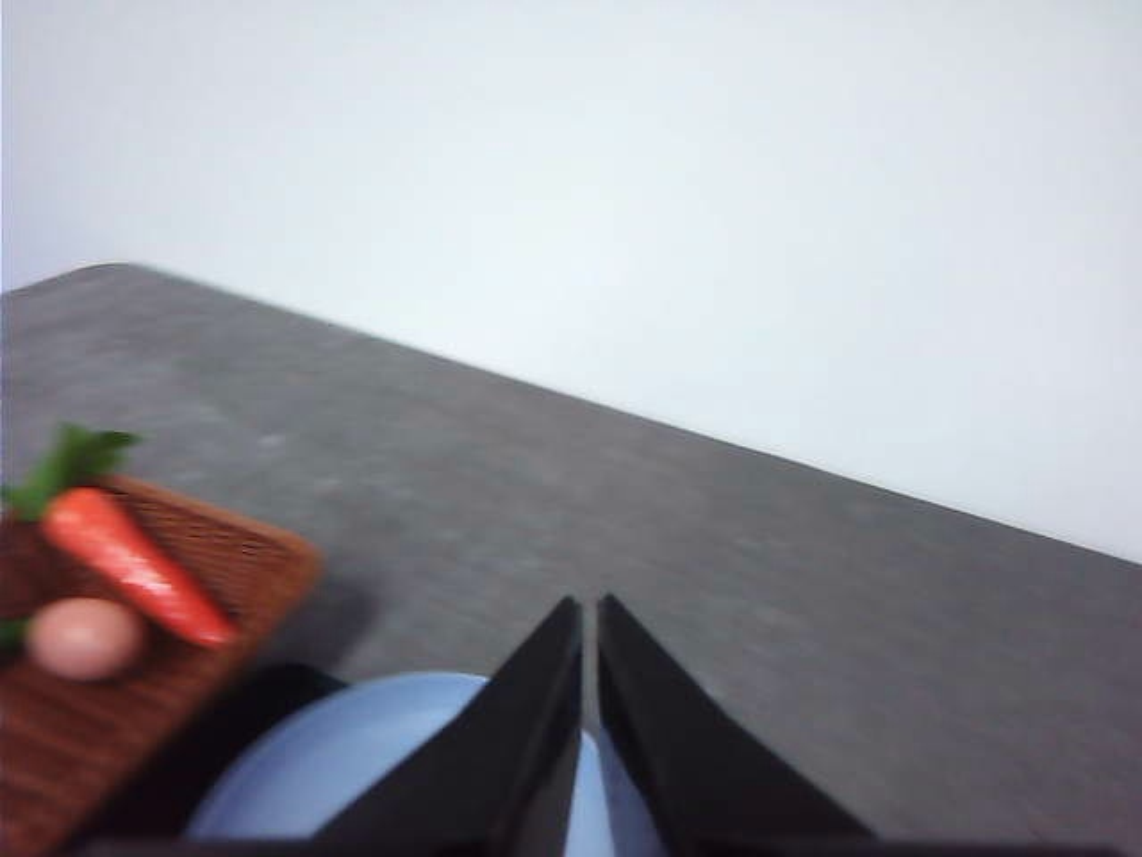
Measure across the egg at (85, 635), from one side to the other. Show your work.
Actual size ≈ 4.3 cm
Edge pixels: (85, 599), (85, 681)
Size in the image = 681 - 599 = 82 px
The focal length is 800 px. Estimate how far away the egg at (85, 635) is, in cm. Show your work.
Distance from the camera = focal length * actual size / size in the image = 800 * 4.3 / 82 = 42.0 cm
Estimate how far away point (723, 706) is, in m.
0.483
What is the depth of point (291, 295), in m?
0.884
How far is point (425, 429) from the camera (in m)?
0.716
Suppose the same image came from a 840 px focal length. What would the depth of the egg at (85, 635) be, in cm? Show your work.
Distance from the camera = focal length * actual size / size in the image = 840 * 4.3 / 82 = 44.0 cm
